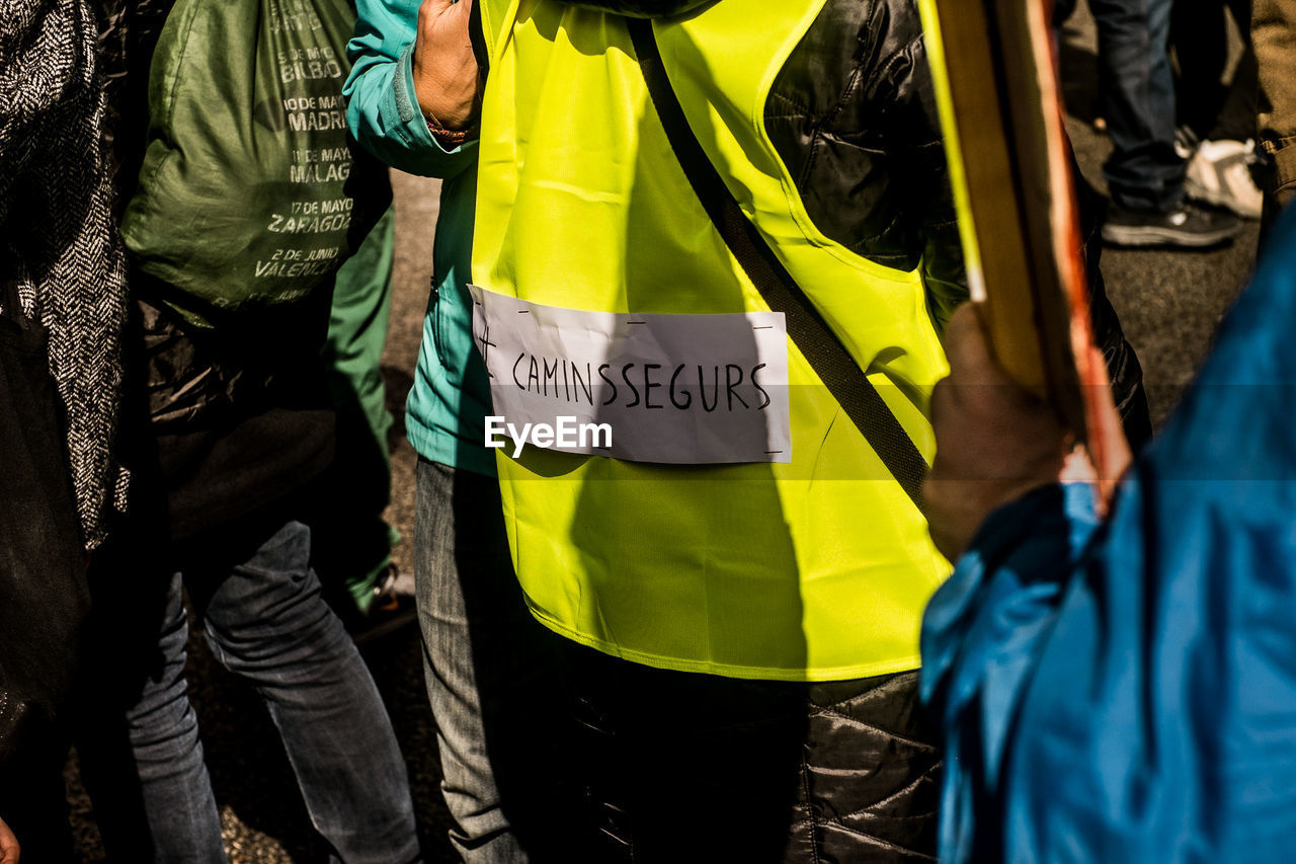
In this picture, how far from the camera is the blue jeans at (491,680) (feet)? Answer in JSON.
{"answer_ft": 6.3}
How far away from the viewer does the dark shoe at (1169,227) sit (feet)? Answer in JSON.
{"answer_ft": 11.5}
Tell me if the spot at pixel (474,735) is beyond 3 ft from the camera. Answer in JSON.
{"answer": true}
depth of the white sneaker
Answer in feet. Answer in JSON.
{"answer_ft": 11.7}
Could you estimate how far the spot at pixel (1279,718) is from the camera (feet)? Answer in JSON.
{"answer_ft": 3.2}
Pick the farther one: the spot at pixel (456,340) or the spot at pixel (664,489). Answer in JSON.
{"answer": "spot at pixel (456,340)"}
